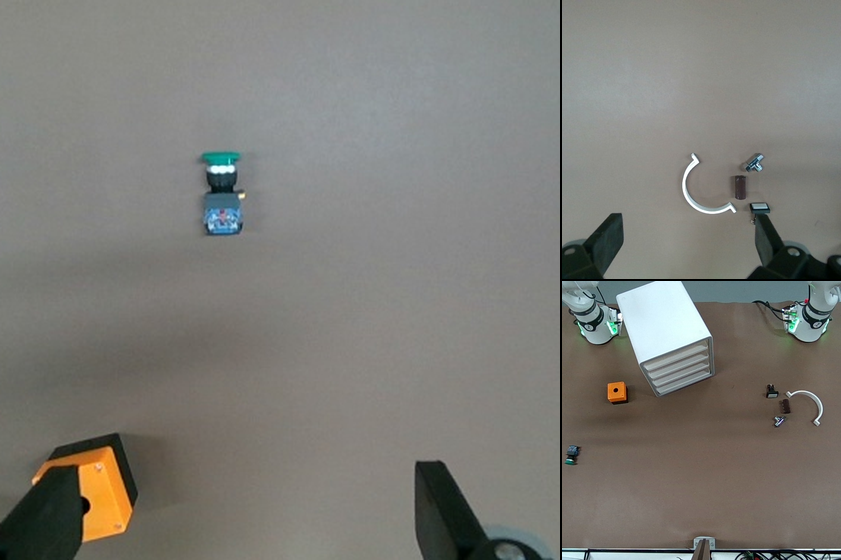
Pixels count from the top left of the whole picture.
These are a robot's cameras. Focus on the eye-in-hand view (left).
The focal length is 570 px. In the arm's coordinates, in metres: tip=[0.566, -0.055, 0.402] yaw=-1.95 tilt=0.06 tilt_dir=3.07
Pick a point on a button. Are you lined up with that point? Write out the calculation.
Button: pixel (222, 194)
Going straight down, the gripper lands at: (264, 255)
Error right in the picture ~ -0.039 m
Error up in the picture ~ 0.063 m
Picture right, in the arm's axes = (cos(yaw), sin(yaw)) = (cos(-1.95), sin(-1.95)) = (-0.370, -0.929)
Picture up, in the arm's axes = (-sin(yaw), cos(yaw)) = (0.929, -0.370)
Move = error right * picture right + error up * picture up = -0.039 * (-0.370, -0.929) + 0.063 * (0.929, -0.370) = (0.073, 0.013) m
Target = tip + move = (0.566, -0.055) + (0.073, 0.013) = (0.639, -0.042) m
Length of the move = sqrt(0.073**2 + 0.013**2) = 0.074 m
Lined up (within 0.02 m)? 0.074 >= 0.02, so no
